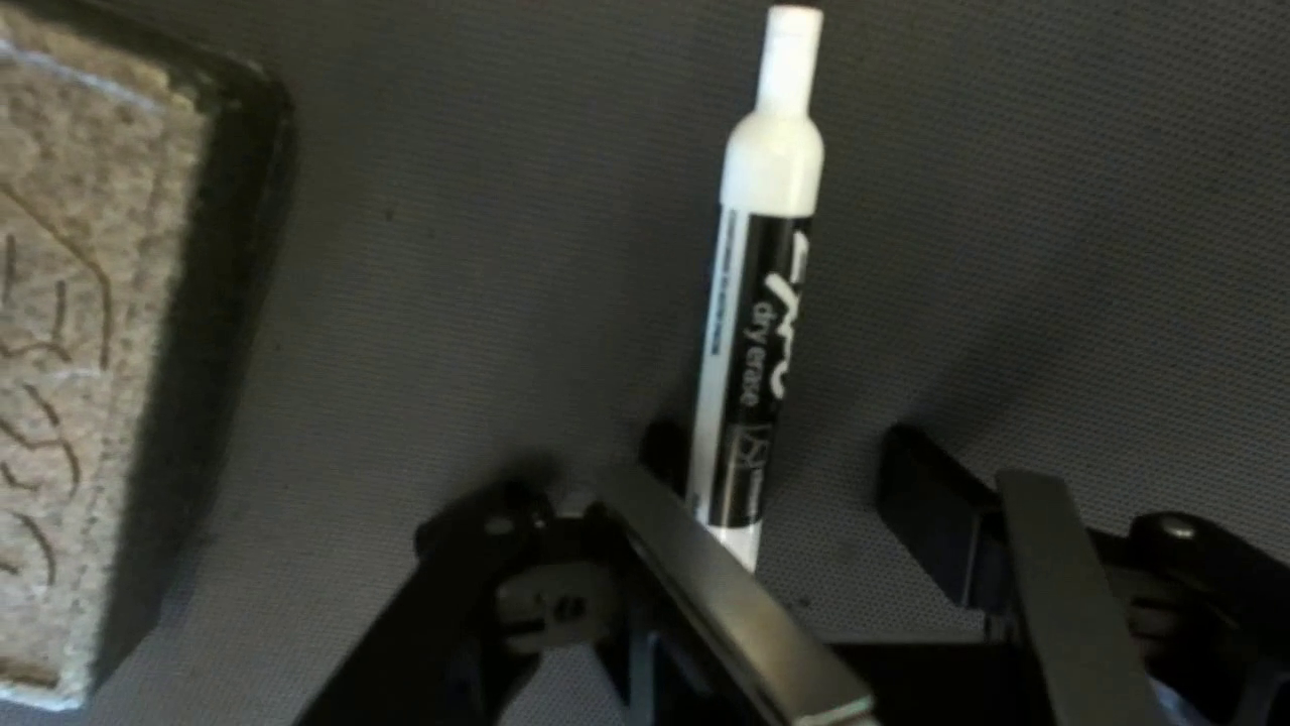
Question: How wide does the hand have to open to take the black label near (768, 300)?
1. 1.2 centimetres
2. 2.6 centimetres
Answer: 1

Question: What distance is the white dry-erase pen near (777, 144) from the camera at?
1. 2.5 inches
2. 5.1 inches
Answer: 2

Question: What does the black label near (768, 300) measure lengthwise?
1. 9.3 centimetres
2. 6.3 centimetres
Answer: 2

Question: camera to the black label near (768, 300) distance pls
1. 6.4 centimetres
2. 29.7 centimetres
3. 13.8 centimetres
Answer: 3

